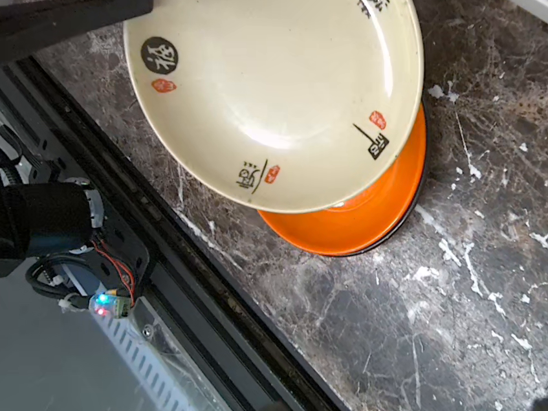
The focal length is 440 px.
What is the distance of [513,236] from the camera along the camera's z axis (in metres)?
0.239

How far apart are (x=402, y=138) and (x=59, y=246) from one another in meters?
0.372

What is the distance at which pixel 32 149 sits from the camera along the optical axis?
0.571 meters

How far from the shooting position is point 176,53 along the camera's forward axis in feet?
0.829

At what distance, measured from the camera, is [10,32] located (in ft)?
0.705

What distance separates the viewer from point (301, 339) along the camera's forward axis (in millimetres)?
357

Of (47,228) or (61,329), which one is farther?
(61,329)

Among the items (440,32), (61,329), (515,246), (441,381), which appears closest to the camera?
(515,246)

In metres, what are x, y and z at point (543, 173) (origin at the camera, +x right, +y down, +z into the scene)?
(0.157, -0.017, 0.224)

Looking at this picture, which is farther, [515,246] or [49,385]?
[49,385]

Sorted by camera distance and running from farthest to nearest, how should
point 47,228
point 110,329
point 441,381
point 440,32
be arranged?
point 110,329
point 47,228
point 441,381
point 440,32

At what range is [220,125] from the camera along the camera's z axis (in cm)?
26.4

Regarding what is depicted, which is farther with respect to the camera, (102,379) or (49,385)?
(49,385)

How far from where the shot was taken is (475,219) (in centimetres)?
25.5

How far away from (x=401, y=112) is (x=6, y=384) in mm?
619

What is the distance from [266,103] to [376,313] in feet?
0.517

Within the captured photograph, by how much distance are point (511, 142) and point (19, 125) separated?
0.544 metres

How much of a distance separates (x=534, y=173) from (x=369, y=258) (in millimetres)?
129

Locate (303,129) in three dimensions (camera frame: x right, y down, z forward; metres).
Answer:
(0.018, -0.040, 0.251)

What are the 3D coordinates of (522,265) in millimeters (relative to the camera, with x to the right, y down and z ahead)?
(149, 36, 237)

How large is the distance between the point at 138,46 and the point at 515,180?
21.9cm

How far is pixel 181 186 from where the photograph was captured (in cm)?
43.5

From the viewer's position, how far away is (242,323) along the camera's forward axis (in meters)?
0.406
